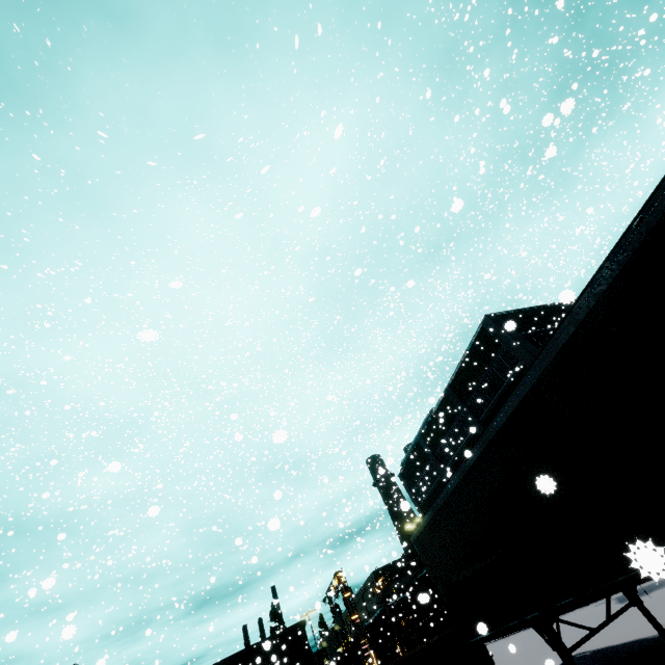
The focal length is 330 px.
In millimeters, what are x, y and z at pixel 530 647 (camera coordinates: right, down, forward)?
(7097, 11307, 11922)

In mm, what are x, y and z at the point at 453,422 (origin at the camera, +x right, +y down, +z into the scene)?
(11144, 8274, 30609)

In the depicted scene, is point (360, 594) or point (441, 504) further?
point (360, 594)

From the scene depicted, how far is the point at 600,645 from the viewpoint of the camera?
837cm

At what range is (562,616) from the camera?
39.7 ft

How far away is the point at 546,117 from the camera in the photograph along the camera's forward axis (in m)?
4.43

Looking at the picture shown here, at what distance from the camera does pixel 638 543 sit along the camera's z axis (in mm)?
1719

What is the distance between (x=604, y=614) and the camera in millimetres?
9977

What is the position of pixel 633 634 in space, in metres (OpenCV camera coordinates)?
(7.05, 7.07, 7.79)

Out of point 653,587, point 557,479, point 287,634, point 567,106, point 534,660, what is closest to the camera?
point 567,106

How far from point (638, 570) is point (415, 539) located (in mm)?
6726

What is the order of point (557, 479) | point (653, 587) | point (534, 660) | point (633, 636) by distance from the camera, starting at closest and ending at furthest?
1. point (557, 479)
2. point (633, 636)
3. point (653, 587)
4. point (534, 660)

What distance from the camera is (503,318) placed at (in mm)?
25609

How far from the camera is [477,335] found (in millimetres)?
26547

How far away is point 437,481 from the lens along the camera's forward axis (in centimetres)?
3403

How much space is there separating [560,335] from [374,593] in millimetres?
65020

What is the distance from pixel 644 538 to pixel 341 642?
100820 mm

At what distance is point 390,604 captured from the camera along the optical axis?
49188 mm

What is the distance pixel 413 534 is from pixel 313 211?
10.7 m

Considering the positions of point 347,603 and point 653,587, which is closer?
point 653,587

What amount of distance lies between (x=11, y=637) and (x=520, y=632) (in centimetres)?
1795

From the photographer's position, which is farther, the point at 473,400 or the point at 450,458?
the point at 450,458

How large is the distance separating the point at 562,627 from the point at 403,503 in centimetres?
1378
